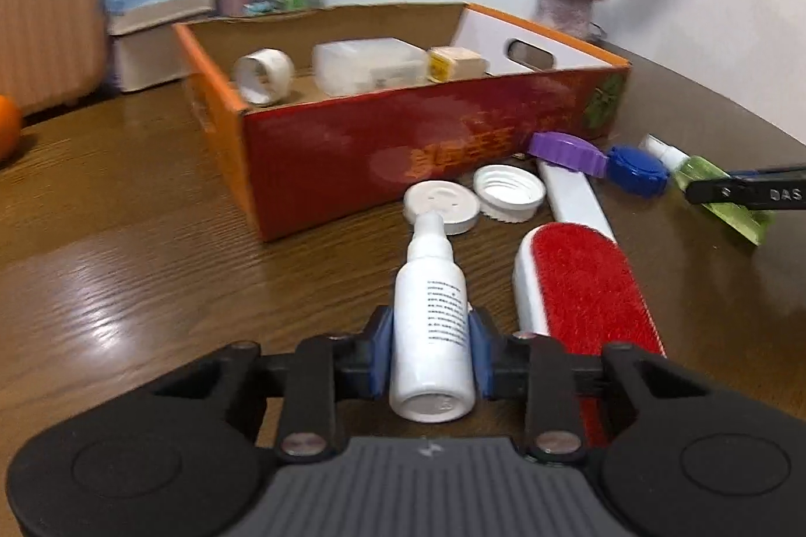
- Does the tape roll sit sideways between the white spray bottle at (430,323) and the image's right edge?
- no
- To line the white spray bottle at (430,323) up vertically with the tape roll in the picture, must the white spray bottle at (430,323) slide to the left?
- yes
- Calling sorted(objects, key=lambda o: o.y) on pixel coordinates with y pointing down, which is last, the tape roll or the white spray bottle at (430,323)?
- the white spray bottle
